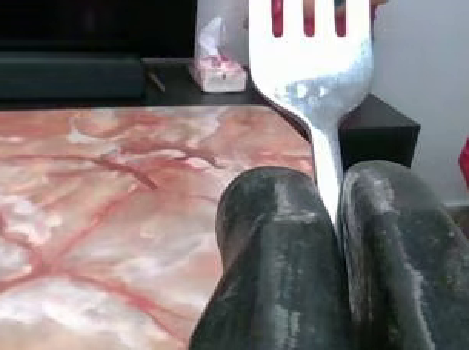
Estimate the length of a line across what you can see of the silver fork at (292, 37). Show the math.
True size ≈ 2.4 cm
Edges: (249, 37), (369, 37)
Size in the image = 369 − 249 = 120 px
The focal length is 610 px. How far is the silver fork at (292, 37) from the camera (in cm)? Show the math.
Depth = focal length × true size ÷ size in the image = 610 × 2.4 ÷ 120 = 12.2 cm
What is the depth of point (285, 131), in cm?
71.6
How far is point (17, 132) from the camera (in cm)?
64.2
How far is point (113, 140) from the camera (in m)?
0.641
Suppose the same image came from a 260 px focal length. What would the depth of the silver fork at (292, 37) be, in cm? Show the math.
Depth = focal length × true size ÷ size in the image = 260 × 2.4 ÷ 120 = 5.2 cm
